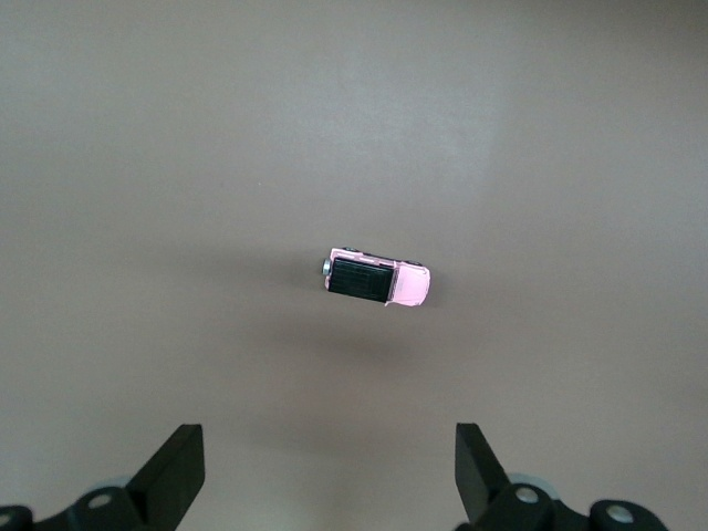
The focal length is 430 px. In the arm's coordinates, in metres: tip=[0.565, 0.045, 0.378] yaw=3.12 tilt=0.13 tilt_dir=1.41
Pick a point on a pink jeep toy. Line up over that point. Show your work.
Pink jeep toy: at (355, 273)
Where the gripper would land: (353, 260)
Offset right in the image ≈ 0.002 m
Offset up in the image ≈ -0.015 m
Image right, in the arm's axes = (cos(yaw), sin(yaw)) = (cos(3.12), sin(3.12)) = (-1.000, 0.022)
Image up, in the arm's axes = (-sin(yaw), cos(yaw)) = (-0.022, -1.000)
Move = offset right × image right + offset up × image up = 0.002 × (-1.000, 0.022) + (-0.015) × (-0.022, -1.000) = (-0.002, 0.015) m
New position = tip + move = (0.565, 0.045) + (-0.002, 0.015) = (0.563, 0.060) m
Distance to move = √((-0.002)² + 0.015²) = 0.015 m
Already lined up (within 0.02 m)? 0.015 < 0.02, so yes
